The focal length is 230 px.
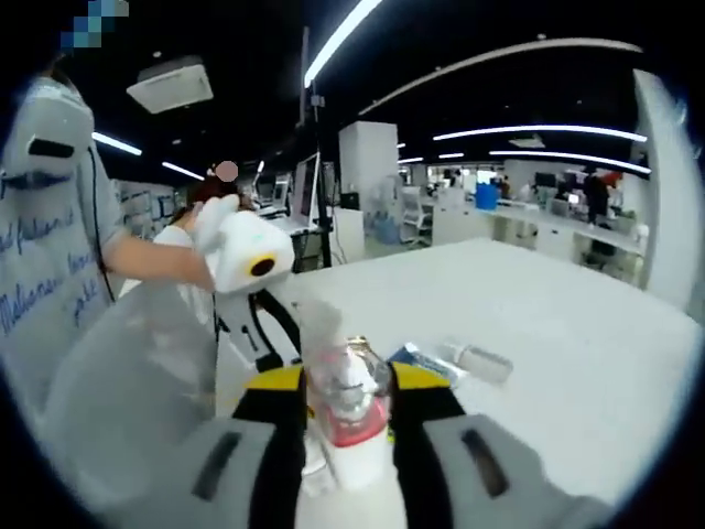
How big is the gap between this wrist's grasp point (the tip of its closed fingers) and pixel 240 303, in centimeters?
13.0

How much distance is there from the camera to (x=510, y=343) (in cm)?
31.6

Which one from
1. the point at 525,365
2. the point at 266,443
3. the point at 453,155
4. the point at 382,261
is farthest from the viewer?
the point at 453,155

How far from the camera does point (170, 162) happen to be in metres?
3.879

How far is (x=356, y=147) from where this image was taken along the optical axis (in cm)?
416.7

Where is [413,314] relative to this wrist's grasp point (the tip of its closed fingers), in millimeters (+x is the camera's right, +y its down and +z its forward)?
(119, 49, 326)

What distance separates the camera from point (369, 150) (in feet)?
13.702

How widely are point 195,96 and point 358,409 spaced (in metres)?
3.301

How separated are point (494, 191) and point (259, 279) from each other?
302.1 centimetres

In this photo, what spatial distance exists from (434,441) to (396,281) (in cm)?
58.2

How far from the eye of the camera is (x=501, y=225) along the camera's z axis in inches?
99.96

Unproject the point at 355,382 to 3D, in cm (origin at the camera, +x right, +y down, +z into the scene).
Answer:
(0.3, 5.9, 10.3)

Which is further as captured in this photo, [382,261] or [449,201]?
[449,201]

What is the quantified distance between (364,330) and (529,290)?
1.515 feet

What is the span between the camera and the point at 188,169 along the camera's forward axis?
13.768 feet

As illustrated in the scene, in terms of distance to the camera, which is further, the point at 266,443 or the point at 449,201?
the point at 449,201

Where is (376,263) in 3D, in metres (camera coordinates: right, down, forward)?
(0.088, 0.001, 0.775)

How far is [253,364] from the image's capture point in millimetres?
174

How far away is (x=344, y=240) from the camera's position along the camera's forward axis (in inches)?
89.55

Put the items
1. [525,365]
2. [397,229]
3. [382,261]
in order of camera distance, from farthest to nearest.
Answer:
[397,229] → [382,261] → [525,365]

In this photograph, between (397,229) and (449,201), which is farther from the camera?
(397,229)

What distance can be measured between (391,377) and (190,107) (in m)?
4.024

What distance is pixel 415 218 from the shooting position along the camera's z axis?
3.376 metres

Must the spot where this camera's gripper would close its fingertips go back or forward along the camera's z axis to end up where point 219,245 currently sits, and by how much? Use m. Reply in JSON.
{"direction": "forward", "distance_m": 0.038}

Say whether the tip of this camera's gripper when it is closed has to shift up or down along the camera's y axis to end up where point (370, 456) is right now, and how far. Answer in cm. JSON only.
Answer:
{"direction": "down", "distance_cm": 14.5}

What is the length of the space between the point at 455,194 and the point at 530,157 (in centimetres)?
316.7

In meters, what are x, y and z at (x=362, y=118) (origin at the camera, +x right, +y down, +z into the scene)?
(0.283, -3.191, 4.373)
